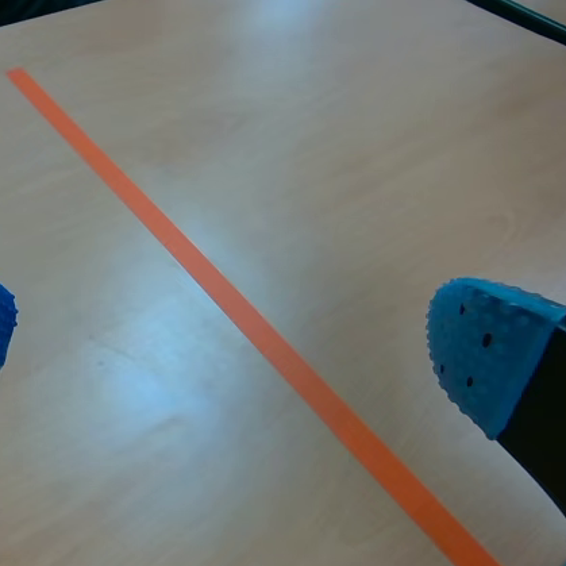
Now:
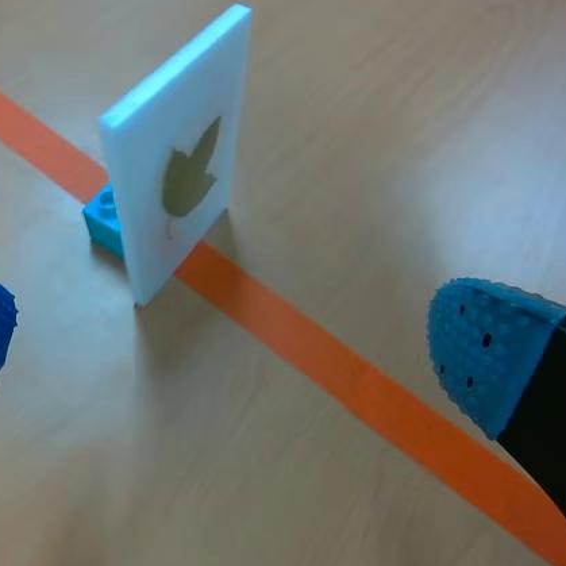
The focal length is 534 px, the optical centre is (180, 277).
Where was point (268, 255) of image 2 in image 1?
[308, 341]
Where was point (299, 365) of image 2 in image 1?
[314, 406]
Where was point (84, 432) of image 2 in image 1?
[182, 413]
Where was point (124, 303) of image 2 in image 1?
[218, 350]
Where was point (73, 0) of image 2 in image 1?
[219, 169]
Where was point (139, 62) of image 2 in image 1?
[252, 214]
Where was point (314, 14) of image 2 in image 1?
[369, 202]
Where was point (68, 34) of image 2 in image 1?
[212, 189]
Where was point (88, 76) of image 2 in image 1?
[220, 216]
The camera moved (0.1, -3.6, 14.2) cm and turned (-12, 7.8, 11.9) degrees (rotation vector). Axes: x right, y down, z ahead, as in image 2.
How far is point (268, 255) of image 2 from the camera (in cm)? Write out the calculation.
Match in image 1: (308, 341)
Lens distortion: small
With the camera's turn undone = (308, 341) rotated by (12, -7.8, -11.9) degrees = (232, 209)
Disparity in y = 209 - 255 = -46 px
Pixels from centre = 209 - 277 = -68 px
Depth = (focal length * move down - pixels from centre * move ahead) / disparity = (534 * (-3.6) - (-68) * 14.2) / (-46) = (-1922.4 - (-965.6)) / (-46) = -956.8 / (-46) = 20.8 cm
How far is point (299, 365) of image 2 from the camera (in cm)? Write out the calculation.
Match in image 1: (314, 406)
Lens distortion: small
With the camera's turn undone = (314, 406) rotated by (12, -7.8, -11.9) degrees = (248, 269)
Disparity in y = 269 - 365 = -96 px
Pixels from centre = 269 - 277 = -8 px
Depth = (focal length * move down - pixels from centre * move ahead) / disparity = (534 * (-3.6) - (-8) * 14.2) / (-96) = (-1922.4 - (-113.6)) / (-96) = -1808.8 / (-96) = 18.8 cm
